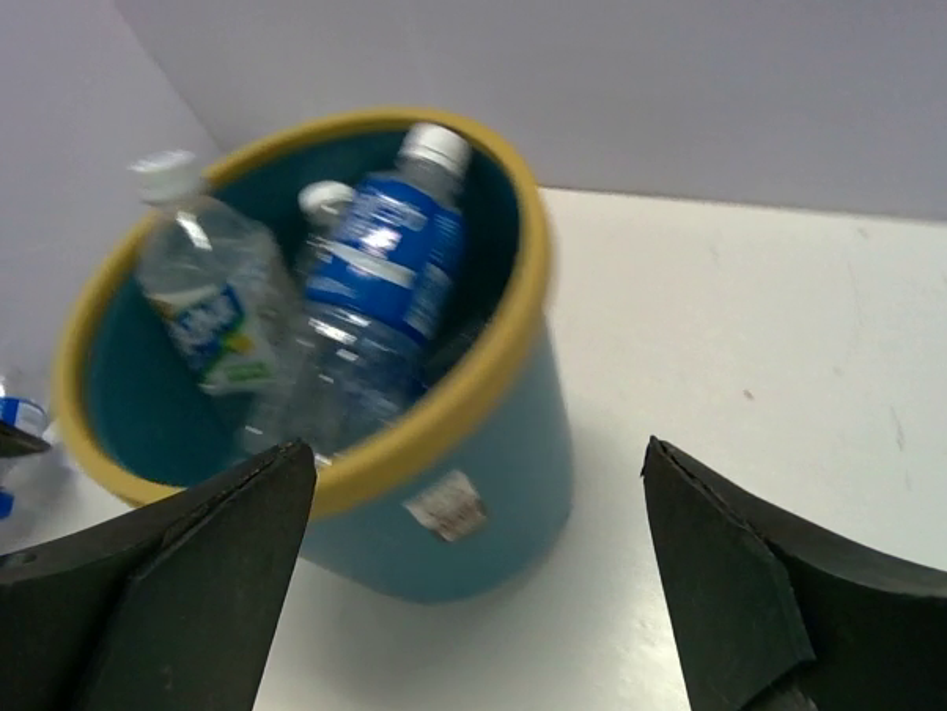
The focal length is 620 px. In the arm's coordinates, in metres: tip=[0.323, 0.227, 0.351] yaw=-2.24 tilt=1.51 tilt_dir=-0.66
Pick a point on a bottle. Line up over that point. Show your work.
Bottle: pixel (379, 283)
Spot straight below the gripper: (616, 691)
Gap right in the picture ~ -0.069 m
Gap up in the picture ~ 0.133 m
Picture right, in the arm's axes = (cos(yaw), sin(yaw)) = (cos(-2.24), sin(-2.24)) = (-0.620, -0.784)
Picture up, in the arm's axes = (-sin(yaw), cos(yaw)) = (0.784, -0.620)
Move = gap right * picture right + gap up * picture up = -0.069 * (-0.620, -0.784) + 0.133 * (0.784, -0.620) = (0.147, -0.028) m
Target = tip + move = (0.323, 0.227) + (0.147, -0.028) = (0.470, 0.199) m
Distance to move = sqrt(0.147**2 + (-0.028)**2) = 0.150 m
Lined up to begin with (within 0.02 m)? 0.150 >= 0.02, so no
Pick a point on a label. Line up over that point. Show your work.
Label: pixel (449, 507)
Spot straight below the gripper: (616, 691)
Gap right in the picture ~ -0.056 m
Gap up in the picture ~ 0.054 m
Picture right, in the arm's axes = (cos(yaw), sin(yaw)) = (cos(-2.24), sin(-2.24)) = (-0.620, -0.784)
Picture up, in the arm's axes = (-sin(yaw), cos(yaw)) = (0.784, -0.620)
Move = gap right * picture right + gap up * picture up = -0.056 * (-0.620, -0.784) + 0.054 * (0.784, -0.620) = (0.077, 0.010) m
Target = tip + move = (0.323, 0.227) + (0.077, 0.010) = (0.400, 0.237) m
Distance to move = sqrt(0.077**2 + 0.010**2) = 0.078 m
Lined up to begin with (within 0.02 m)? 0.078 >= 0.02, so no
